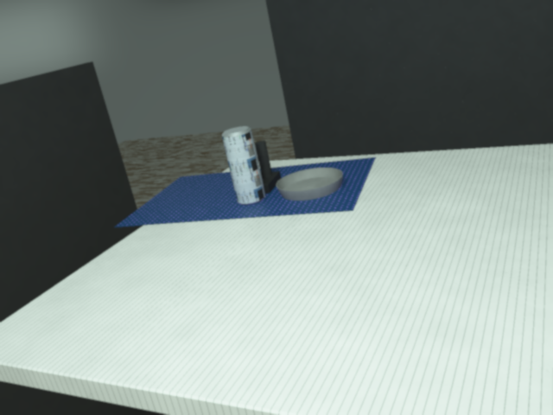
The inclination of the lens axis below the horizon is 20°.
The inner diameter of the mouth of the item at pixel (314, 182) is 120 mm.
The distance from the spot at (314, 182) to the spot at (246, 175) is 138 mm.
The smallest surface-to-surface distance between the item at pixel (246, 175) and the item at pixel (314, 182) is 23 mm.
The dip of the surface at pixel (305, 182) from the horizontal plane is 2°.
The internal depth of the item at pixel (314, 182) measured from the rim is 17 mm.
